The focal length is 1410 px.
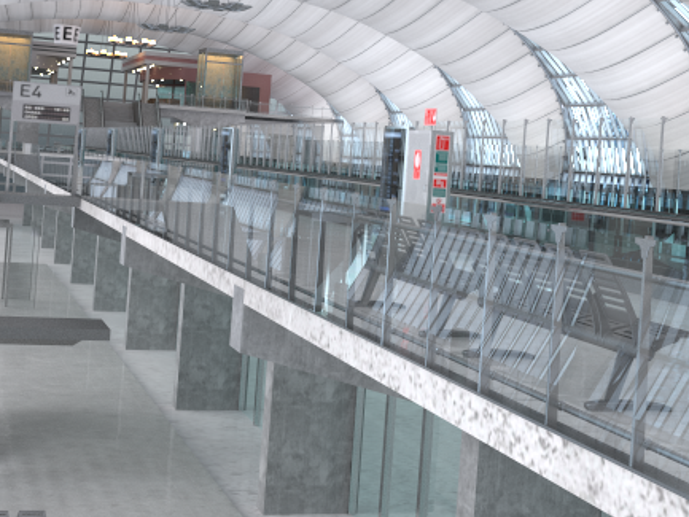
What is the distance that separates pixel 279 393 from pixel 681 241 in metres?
11.5

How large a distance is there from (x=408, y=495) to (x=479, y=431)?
14.9 metres

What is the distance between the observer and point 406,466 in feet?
75.8

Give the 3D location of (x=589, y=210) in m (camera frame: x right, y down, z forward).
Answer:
(3.09, -0.60, 17.64)

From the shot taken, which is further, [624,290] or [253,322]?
[253,322]

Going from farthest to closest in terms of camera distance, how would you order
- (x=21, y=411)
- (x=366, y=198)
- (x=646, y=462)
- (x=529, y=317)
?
(x=21, y=411) > (x=366, y=198) > (x=529, y=317) > (x=646, y=462)

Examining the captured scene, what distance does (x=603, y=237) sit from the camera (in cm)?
681

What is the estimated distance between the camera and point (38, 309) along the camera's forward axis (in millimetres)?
52903

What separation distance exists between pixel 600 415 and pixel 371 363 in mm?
3813

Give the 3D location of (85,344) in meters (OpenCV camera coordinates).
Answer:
(-7.99, 2.61, 44.69)

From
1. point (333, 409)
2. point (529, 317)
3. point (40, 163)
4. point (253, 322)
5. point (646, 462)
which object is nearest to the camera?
point (646, 462)

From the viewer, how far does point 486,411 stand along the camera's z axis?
27.0ft

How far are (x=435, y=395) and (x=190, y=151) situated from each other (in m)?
47.9

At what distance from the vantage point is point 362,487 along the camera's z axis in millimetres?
25414

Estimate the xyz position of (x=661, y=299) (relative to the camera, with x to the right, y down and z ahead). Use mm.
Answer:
(1409, 185, 6235)

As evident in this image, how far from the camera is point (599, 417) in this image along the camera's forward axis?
679 cm

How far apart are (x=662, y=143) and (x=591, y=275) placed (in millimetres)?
12604

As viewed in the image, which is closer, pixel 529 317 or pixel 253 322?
pixel 529 317

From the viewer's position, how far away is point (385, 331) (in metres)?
10.1

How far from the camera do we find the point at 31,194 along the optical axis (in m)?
32.8

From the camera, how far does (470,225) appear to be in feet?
28.1

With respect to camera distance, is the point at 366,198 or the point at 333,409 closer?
the point at 366,198

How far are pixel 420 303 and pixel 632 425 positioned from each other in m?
3.08
